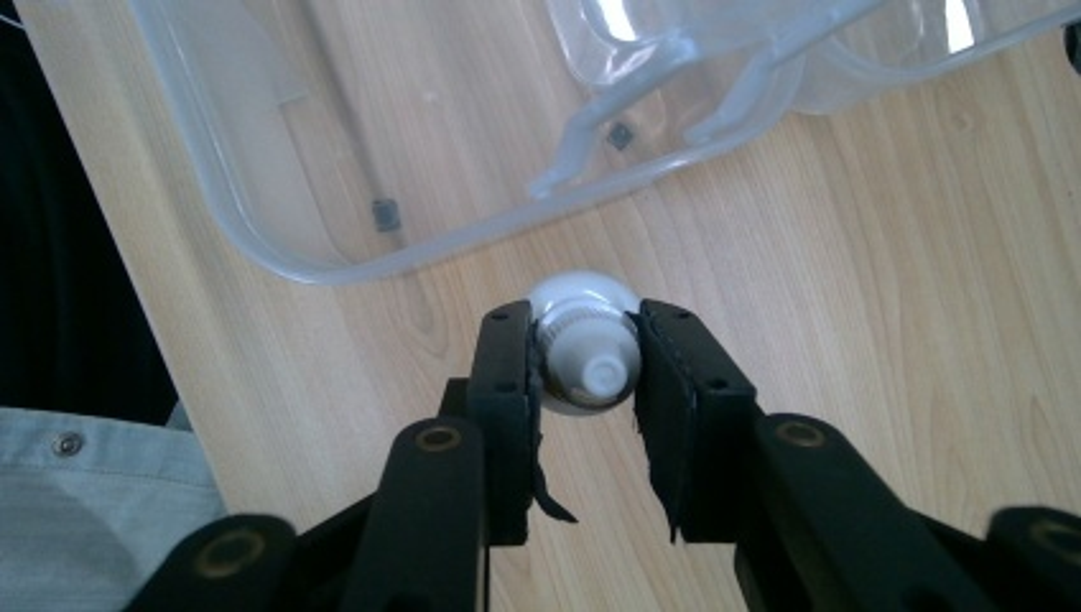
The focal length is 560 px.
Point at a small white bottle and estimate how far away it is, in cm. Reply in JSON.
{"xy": [582, 302], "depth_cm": 11.0}
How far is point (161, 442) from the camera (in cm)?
27.0
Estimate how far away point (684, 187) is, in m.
0.277
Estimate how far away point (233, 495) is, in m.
0.257
